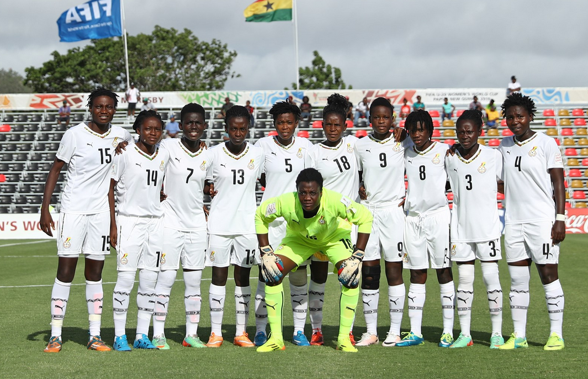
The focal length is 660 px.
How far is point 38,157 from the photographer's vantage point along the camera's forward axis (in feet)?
95.2

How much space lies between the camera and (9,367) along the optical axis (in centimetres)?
574

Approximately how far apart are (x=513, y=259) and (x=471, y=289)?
52 cm

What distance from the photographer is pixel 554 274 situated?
6645mm

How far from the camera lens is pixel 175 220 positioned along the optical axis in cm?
675

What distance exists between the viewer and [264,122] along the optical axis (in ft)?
99.8

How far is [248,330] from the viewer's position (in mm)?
7715

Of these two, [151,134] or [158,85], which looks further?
[158,85]

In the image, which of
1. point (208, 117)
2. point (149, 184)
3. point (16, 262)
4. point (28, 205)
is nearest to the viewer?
point (149, 184)

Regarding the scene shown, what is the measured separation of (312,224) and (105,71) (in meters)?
50.4

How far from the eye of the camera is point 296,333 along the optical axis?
6.86 meters

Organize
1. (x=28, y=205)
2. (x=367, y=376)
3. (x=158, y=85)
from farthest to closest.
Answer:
(x=158, y=85)
(x=28, y=205)
(x=367, y=376)

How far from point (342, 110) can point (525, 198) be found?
2.08 metres

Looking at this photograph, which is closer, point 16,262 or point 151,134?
point 151,134

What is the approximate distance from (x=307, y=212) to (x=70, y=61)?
5043 cm

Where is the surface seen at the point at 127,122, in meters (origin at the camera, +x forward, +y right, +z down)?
(30.47, -7.66, -3.09)

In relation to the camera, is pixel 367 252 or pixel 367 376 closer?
pixel 367 376

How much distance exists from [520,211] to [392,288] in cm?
152

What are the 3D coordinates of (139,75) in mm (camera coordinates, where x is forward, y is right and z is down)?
(51406, -12015, -8861)

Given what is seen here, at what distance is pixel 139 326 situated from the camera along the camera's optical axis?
22.0ft

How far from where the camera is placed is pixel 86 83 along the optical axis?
176 feet

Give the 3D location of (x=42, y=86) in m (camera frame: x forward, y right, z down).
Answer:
(53.44, -20.30, -8.32)

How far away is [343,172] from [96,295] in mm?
2837
